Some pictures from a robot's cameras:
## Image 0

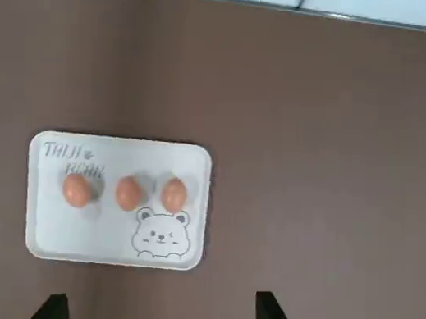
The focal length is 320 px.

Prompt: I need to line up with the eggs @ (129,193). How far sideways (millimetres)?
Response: 80 to the left

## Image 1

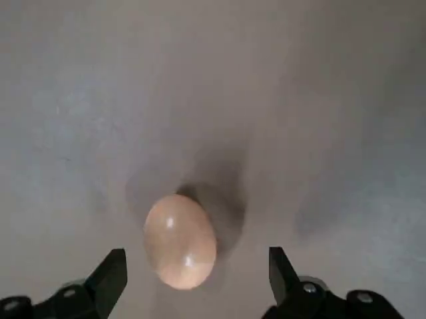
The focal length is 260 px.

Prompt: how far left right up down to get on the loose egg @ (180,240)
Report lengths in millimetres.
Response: 11 to the left / 10 up

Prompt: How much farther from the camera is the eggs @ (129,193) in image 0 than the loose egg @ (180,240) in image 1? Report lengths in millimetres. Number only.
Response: 379

